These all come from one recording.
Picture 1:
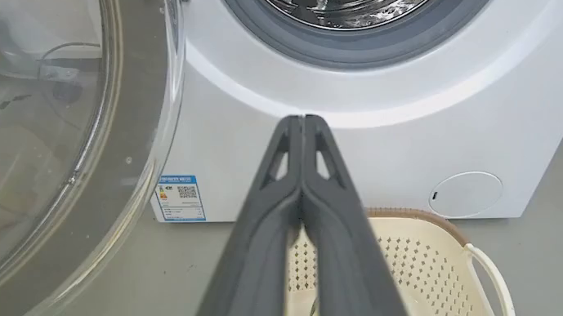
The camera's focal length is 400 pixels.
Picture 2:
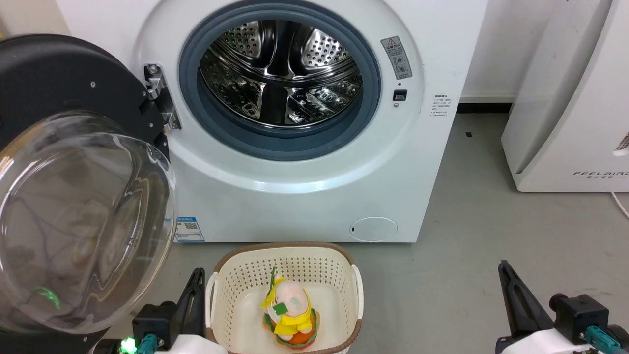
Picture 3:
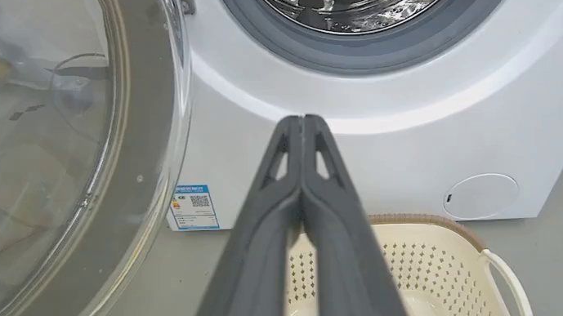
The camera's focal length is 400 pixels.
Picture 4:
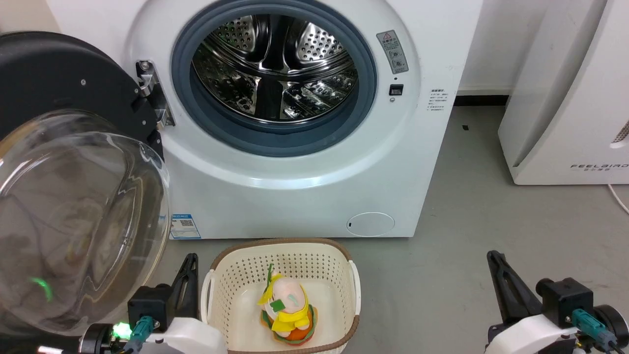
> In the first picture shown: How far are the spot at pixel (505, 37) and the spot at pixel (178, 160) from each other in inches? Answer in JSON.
{"value_in": 18.4}
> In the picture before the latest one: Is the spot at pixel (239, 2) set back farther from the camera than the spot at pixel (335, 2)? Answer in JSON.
{"value": false}
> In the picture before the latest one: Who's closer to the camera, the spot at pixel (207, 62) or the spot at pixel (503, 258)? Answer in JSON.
{"value": "spot at pixel (207, 62)"}
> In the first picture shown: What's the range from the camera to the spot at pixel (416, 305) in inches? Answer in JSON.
{"value_in": 22.6}
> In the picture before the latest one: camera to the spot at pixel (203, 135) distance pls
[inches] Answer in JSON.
{"value_in": 21.4}
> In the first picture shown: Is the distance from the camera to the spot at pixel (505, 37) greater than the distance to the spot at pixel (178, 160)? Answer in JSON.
{"value": false}
